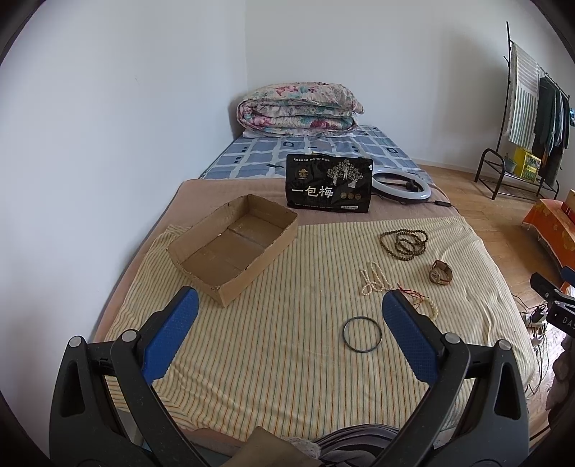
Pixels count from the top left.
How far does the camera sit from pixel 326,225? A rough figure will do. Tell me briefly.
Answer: 0.6 m or so.
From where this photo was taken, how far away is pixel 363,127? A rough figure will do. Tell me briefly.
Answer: It's about 1.5 m away.
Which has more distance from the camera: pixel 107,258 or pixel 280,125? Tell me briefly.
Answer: It would be pixel 280,125.
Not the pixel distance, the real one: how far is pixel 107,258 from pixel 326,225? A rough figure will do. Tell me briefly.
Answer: Around 0.6 m, point to point.
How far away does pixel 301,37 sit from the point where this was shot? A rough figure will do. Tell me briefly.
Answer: Depth: 1.2 m.
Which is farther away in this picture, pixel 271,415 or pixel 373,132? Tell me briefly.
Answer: Probably pixel 373,132.
